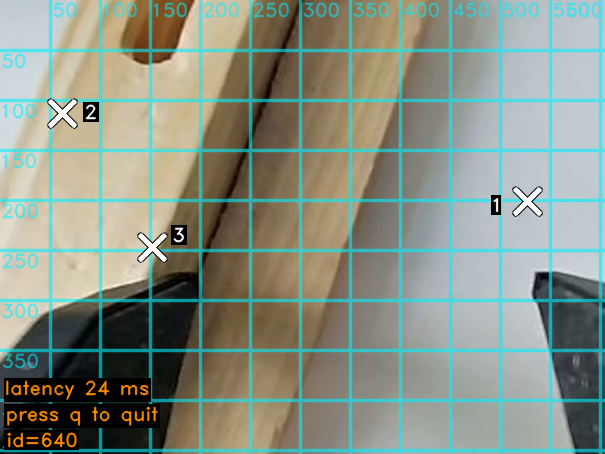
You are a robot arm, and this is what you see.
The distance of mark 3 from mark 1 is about 7.7 cm.
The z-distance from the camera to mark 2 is 10.7 cm.
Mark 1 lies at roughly 10.8 cm from the camera.
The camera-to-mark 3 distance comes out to 9.9 cm.
